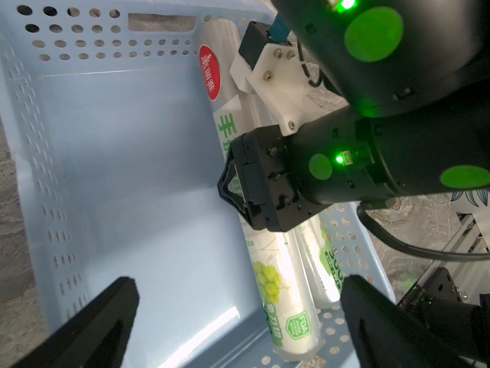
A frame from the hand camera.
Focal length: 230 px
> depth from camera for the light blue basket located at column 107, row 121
about 22.6 cm
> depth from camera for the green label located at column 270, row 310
about 19.8 cm
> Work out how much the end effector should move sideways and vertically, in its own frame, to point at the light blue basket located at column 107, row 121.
left by 13.4 cm, then up by 2.2 cm
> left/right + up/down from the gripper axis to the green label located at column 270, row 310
right by 2.6 cm, then down by 10.8 cm
